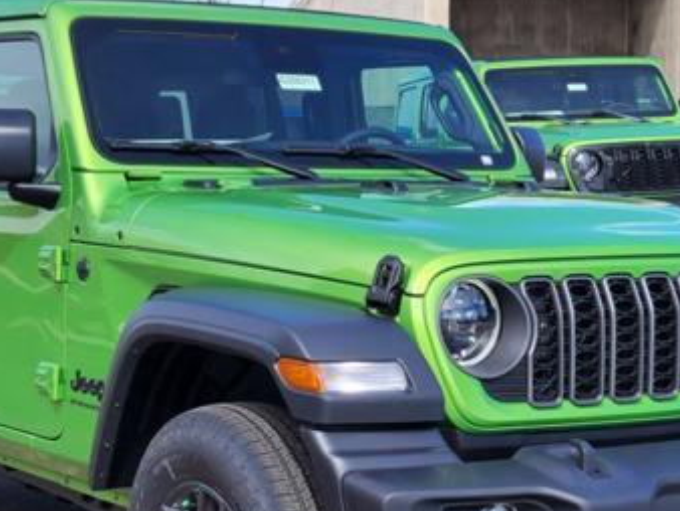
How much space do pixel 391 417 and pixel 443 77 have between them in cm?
239

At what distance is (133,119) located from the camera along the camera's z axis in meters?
5.16

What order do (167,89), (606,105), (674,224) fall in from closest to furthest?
(674,224) → (167,89) → (606,105)

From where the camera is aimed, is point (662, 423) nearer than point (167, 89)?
Yes

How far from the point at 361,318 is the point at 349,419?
281 mm

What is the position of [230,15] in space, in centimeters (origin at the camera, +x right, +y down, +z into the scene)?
(-35, -76, 561)

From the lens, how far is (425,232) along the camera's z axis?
4.15 m

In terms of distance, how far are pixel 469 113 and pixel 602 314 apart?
197 centimetres

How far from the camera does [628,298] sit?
414cm

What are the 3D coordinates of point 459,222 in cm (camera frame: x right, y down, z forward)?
(29, -8, 428)

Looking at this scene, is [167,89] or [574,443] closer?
[574,443]

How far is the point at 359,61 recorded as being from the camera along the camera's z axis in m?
5.76

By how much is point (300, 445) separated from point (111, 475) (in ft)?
2.94

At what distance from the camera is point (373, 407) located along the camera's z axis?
150 inches

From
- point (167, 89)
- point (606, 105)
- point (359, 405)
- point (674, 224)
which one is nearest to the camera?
point (359, 405)

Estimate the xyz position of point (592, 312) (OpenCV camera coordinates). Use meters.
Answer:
(0.59, 0.13, 4.08)

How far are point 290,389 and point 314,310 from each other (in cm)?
25

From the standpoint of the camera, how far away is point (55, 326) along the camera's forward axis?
5.04 m

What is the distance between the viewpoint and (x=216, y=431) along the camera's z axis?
13.4 ft

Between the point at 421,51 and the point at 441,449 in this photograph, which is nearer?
the point at 441,449

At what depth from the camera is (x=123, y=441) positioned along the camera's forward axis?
15.4 ft

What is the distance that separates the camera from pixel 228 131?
5320 mm

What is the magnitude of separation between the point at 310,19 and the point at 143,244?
1.39 meters
